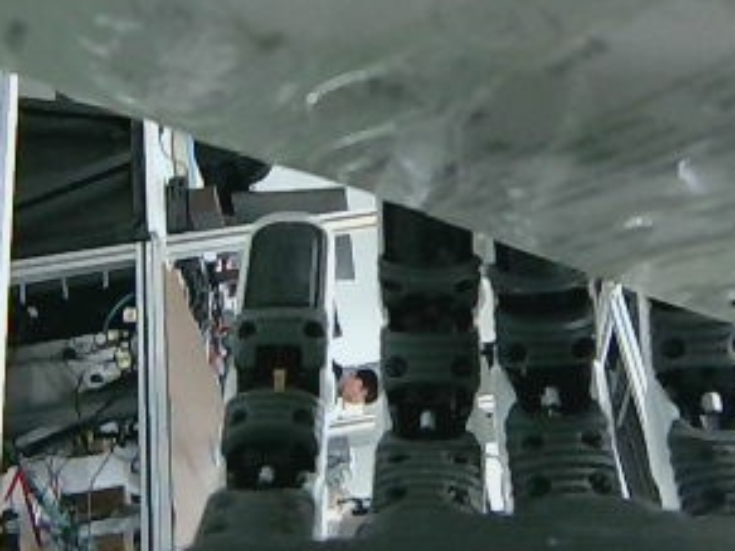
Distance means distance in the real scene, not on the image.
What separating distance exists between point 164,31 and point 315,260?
108 millimetres

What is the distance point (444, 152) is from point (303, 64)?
2.4cm

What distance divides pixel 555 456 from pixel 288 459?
46 millimetres

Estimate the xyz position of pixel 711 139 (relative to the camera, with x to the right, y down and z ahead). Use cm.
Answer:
(4.1, -1.6, 13.7)

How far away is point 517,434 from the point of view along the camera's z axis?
0.662 feet

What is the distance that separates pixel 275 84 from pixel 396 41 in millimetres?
20

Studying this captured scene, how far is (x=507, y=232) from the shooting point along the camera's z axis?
0.545 ft

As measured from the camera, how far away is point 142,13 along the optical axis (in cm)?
13.0

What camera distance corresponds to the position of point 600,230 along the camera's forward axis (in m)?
0.16

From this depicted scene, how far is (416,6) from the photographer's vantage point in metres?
0.12

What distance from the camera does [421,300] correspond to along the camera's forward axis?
0.20m

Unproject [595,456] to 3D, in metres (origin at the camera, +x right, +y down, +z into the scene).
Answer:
(0.038, 0.030, 0.196)

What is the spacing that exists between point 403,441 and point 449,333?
0.064 feet

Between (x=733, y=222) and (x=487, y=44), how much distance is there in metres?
0.05

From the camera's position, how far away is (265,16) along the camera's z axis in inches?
5.01

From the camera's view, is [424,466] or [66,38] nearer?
[66,38]

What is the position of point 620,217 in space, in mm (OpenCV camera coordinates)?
(34, -8, 156)

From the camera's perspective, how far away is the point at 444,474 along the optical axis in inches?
7.60

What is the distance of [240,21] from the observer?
129 mm
